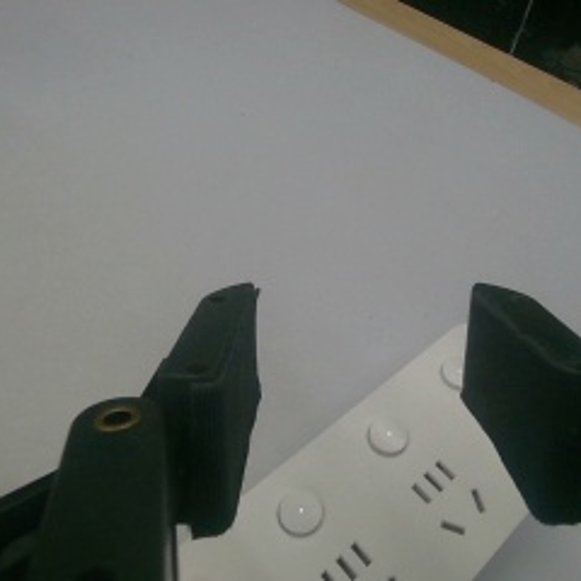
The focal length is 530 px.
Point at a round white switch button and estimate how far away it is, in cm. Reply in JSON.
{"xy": [298, 512], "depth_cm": 17.1}
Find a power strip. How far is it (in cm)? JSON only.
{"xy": [393, 504], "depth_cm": 17.7}
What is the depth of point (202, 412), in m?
0.07
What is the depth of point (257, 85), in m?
0.41
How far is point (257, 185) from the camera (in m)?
0.33
